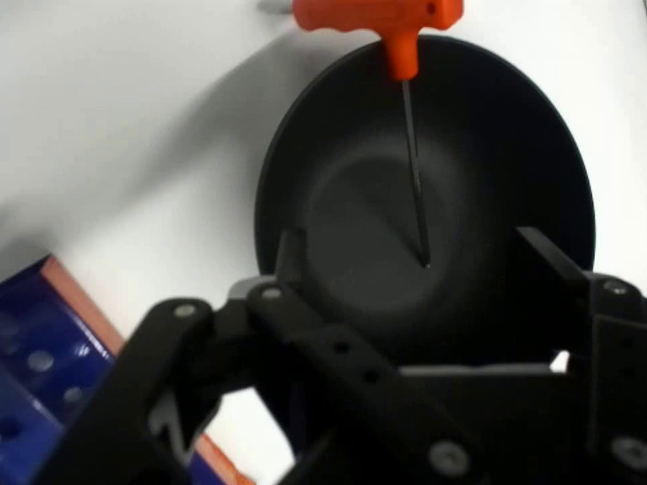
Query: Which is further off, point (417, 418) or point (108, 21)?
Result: point (108, 21)
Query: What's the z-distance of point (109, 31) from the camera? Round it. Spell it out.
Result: twenty-six centimetres
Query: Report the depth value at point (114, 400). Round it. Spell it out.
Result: eight centimetres
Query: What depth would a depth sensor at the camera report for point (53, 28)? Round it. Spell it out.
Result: twenty-five centimetres
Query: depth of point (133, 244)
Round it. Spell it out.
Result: twenty-nine centimetres
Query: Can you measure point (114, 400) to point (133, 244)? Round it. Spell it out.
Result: twenty-two centimetres
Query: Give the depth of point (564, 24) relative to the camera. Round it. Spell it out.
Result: thirty-four centimetres
